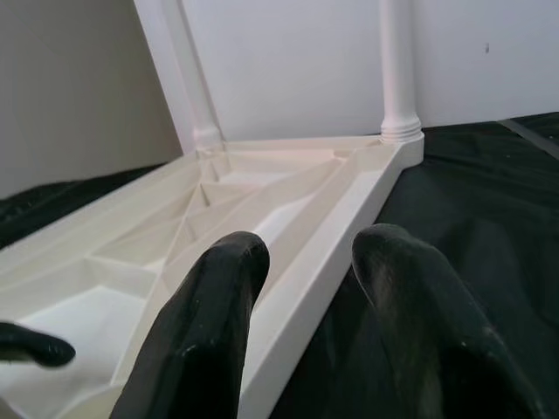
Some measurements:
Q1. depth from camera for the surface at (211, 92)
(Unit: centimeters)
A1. 59.7 cm

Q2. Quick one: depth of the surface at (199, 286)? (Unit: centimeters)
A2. 6.9 cm

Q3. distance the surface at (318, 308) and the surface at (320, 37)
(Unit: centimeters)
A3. 42.3 cm

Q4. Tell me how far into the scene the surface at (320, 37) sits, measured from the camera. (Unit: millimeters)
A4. 513 mm

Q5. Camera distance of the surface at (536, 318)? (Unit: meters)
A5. 0.203 m

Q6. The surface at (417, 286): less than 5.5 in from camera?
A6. yes

